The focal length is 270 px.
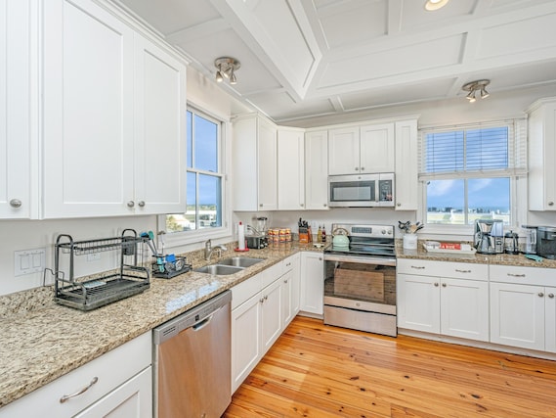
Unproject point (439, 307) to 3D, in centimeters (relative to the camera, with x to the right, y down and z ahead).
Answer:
(160, 98, 278)

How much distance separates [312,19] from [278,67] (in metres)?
0.46

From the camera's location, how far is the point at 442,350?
2662 mm

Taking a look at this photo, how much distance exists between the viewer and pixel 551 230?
2681 millimetres

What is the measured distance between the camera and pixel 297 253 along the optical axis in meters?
3.19

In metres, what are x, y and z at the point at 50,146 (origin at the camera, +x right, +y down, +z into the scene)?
(-0.95, -0.26, 1.08)

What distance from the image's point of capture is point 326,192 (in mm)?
3591

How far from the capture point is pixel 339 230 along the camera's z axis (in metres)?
3.58

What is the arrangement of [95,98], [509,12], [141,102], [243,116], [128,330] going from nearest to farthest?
[128,330], [95,98], [141,102], [509,12], [243,116]

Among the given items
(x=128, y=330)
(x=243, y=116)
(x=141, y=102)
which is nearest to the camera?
(x=128, y=330)

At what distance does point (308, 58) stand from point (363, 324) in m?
2.77

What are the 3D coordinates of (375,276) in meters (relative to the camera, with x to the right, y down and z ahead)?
(1.02, 0.71, 2.90)

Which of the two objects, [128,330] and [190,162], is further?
[190,162]

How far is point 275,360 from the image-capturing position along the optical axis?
2.41 meters

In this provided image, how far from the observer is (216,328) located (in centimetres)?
157

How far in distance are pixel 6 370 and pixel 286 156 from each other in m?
3.18

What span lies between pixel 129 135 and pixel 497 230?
11.5 feet

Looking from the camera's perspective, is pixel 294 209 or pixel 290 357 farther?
pixel 294 209

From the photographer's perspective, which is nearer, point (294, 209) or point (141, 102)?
point (141, 102)

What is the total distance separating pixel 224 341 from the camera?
5.39 feet

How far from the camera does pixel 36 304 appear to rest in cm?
127

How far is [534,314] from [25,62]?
3.87 metres

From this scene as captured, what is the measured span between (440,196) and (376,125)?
116cm
